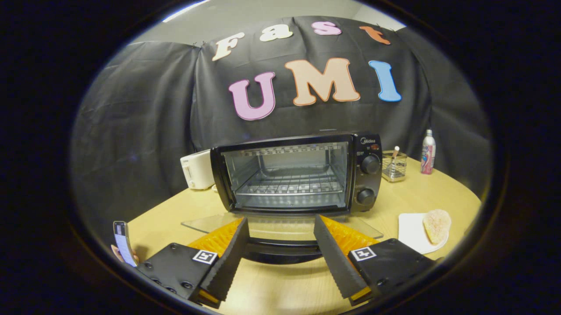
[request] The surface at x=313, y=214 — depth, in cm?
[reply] About 27.5 centimeters
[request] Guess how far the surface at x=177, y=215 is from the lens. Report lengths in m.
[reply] About 0.324 meters
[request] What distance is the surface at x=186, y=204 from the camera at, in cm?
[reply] About 39.7 centimeters
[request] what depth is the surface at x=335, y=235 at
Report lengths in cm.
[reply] About 10.1 centimeters
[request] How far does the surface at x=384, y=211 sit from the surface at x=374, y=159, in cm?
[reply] About 17.0 centimeters
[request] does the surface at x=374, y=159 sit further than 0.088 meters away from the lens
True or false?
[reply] True
